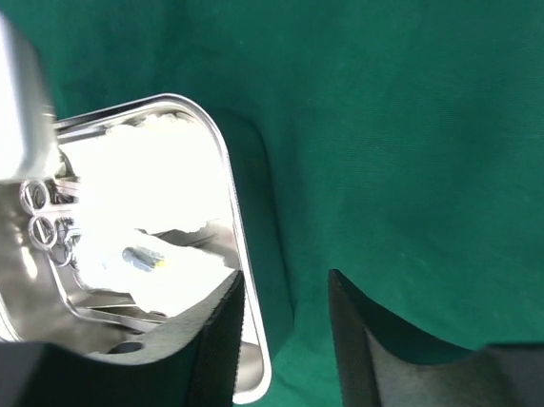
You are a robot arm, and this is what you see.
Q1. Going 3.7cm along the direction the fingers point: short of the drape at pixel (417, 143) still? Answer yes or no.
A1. yes

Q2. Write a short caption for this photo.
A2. Metal tray of instruments on green cloth

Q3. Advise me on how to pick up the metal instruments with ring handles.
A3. Grip them gently by the ring handles and lift slowly so they don't snag on the white material beside them.

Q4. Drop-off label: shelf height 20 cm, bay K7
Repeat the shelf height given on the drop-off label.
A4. The shelf height on the label is 20 cm.

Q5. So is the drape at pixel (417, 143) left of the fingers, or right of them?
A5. right

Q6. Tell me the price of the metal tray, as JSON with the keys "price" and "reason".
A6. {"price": null, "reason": "The price can't be told from the photo."}

